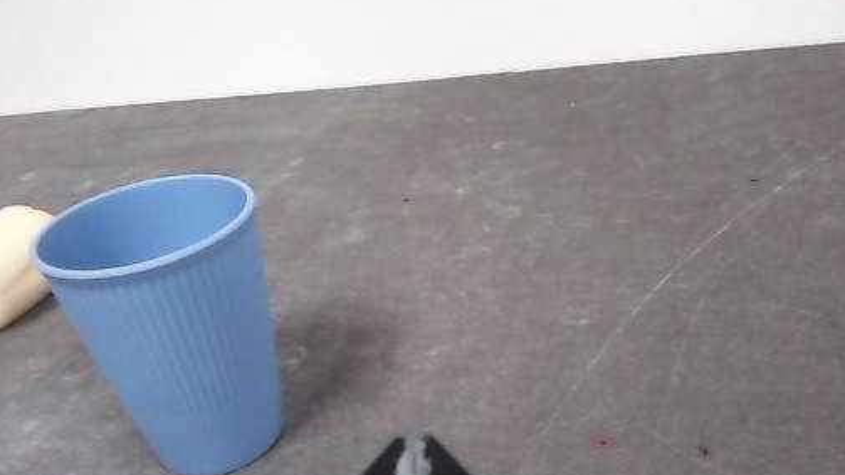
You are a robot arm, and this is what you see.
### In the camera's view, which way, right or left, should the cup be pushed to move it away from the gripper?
left

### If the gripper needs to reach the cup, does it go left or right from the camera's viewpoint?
left

